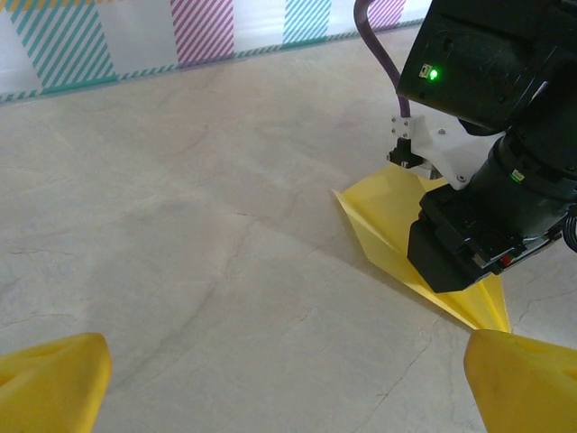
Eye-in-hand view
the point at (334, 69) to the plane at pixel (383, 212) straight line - 280 mm.
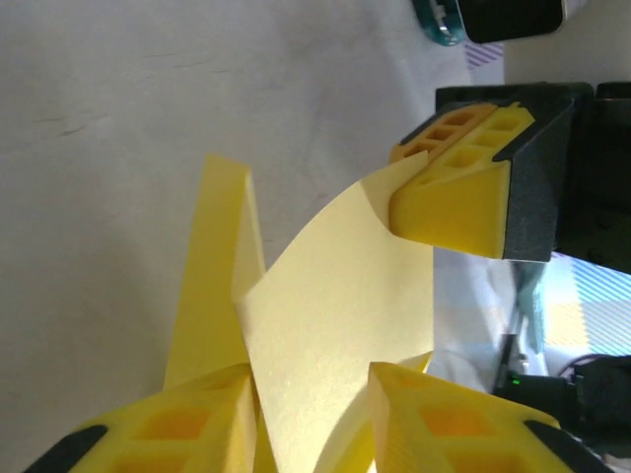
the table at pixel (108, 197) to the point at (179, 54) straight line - 67 mm.
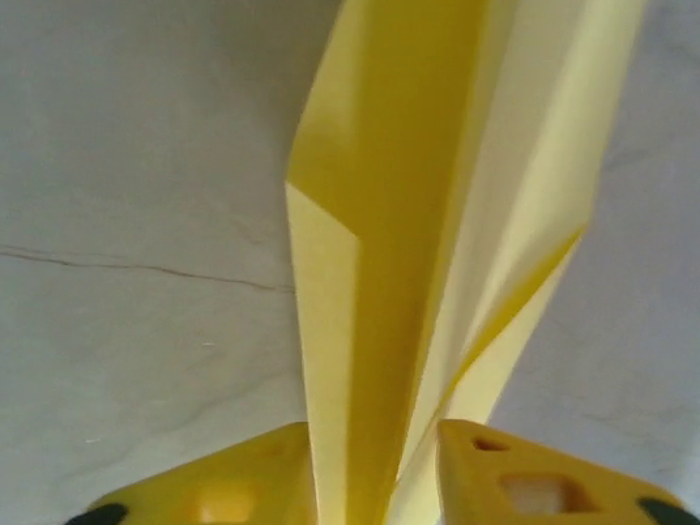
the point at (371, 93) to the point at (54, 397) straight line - 74 mm.
